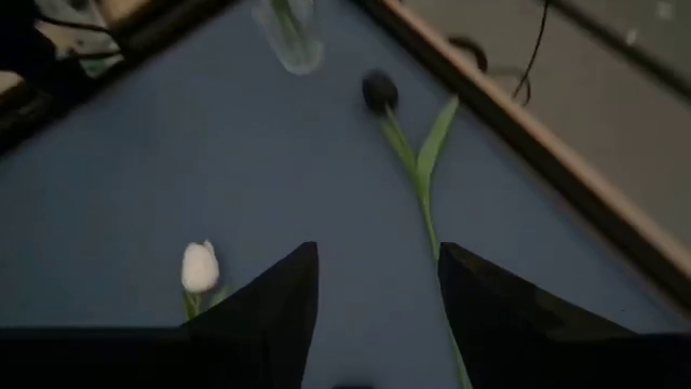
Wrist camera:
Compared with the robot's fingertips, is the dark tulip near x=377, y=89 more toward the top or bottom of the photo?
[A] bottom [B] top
B
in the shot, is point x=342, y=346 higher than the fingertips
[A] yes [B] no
B
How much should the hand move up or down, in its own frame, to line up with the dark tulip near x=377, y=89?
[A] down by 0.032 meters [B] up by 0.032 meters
B
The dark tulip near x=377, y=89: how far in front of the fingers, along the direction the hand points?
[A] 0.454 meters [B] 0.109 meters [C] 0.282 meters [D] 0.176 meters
C
